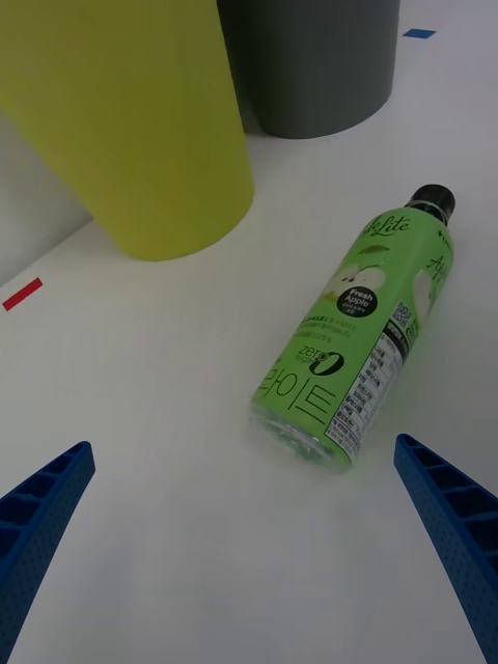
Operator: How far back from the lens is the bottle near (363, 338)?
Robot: 21.2cm.
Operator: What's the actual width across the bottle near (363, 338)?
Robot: 6.0cm.
